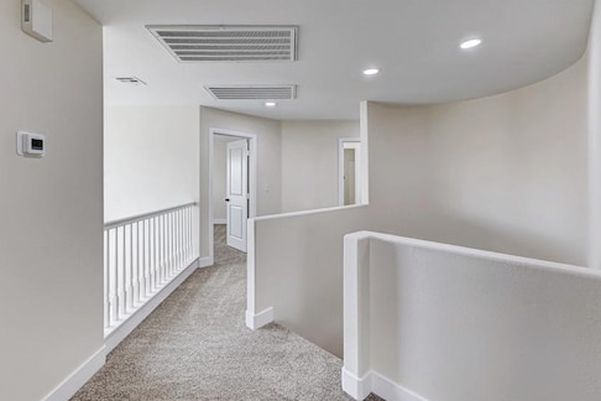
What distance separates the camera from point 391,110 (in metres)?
4.51

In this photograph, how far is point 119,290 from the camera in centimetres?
260

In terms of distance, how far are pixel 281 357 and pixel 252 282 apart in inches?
23.6

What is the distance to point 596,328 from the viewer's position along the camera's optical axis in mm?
1209

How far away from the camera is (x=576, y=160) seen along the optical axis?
313 cm

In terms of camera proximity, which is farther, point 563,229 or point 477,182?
point 477,182

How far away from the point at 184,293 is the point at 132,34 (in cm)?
246

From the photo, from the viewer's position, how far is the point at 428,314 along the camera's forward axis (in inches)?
64.7

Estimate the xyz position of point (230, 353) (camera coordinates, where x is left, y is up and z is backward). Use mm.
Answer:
(489, -1051, -2316)

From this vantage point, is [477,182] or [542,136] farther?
[477,182]

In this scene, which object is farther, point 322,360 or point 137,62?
point 137,62

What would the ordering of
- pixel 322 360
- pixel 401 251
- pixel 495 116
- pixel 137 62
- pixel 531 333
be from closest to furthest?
pixel 531 333 < pixel 401 251 < pixel 322 360 < pixel 137 62 < pixel 495 116

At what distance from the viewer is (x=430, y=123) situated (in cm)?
455

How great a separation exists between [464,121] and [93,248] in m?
4.33

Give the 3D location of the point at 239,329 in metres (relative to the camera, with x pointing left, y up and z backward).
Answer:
(0.49, -1.02, -2.66)

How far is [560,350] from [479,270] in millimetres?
367

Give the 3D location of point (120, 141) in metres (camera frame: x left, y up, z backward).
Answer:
(2.47, 0.81, -4.37)

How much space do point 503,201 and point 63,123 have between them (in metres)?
4.41

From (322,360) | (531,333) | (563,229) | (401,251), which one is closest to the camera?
(531,333)

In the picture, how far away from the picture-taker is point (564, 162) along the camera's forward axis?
130 inches

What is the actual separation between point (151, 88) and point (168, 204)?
1.58 metres

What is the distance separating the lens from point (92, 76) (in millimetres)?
1930

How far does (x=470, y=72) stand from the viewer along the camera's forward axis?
10.0ft
